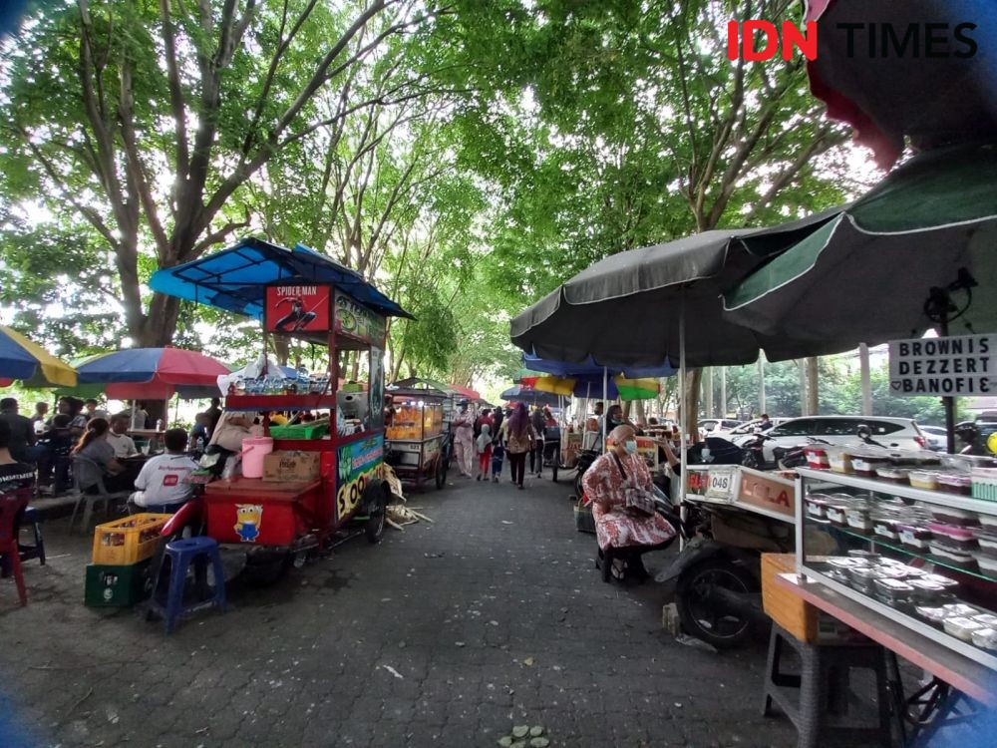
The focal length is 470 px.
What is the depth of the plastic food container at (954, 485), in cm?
172.9
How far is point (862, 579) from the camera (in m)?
2.15
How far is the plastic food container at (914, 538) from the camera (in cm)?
198.4
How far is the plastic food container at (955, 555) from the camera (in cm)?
182.1
